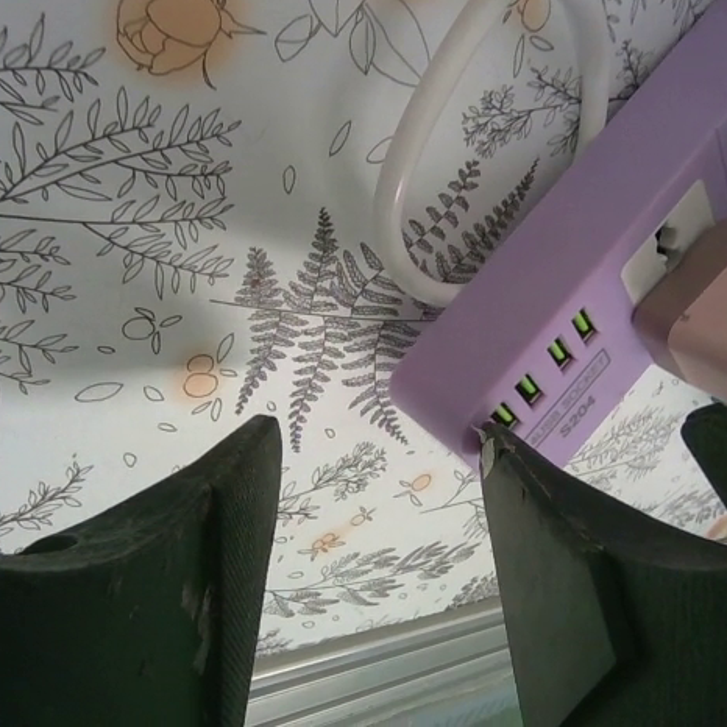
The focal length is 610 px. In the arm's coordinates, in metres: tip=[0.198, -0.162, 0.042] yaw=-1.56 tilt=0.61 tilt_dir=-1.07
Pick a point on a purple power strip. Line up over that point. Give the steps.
Purple power strip: pixel (676, 138)
Spot straight below the gripper: (313, 360)
Gap right in the image ≈ 0.091 m
Gap up in the image ≈ 0.057 m
Image right, in the arm's axes = (cos(yaw), sin(yaw)) = (cos(-1.56), sin(-1.56)) = (0.011, -1.000)
Image up, in the arm's axes = (-sin(yaw), cos(yaw)) = (1.000, 0.011)
Move = gap right × image right + gap up × image up = 0.091 × (0.011, -1.000) + 0.057 × (1.000, 0.011) = (0.058, -0.090) m
Target = tip + move = (0.198, -0.162) + (0.058, -0.090) = (0.256, -0.252) m
Distance to move = √(0.058² + (-0.090)²) = 0.107 m
Lined up to begin with (within 0.02 m)? 0.107 ≥ 0.02, so no
